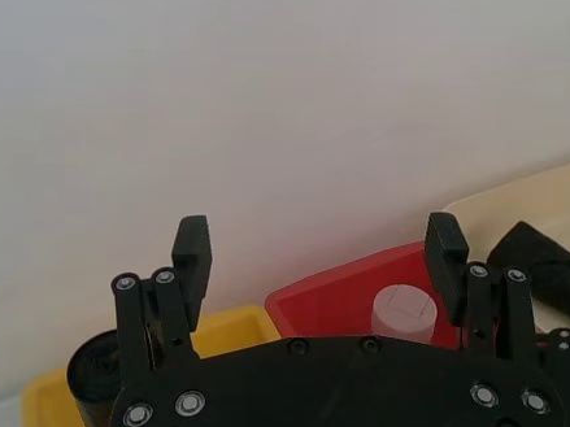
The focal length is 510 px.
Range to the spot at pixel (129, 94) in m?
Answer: Approx. 0.358 m
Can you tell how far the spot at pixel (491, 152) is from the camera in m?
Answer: Approx. 0.566 m
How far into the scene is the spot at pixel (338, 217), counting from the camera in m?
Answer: Approx. 0.513 m
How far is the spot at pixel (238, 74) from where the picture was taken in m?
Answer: Approx. 0.384 m
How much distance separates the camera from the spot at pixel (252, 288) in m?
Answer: Approx. 0.507 m
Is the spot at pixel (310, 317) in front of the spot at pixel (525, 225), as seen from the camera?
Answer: Yes
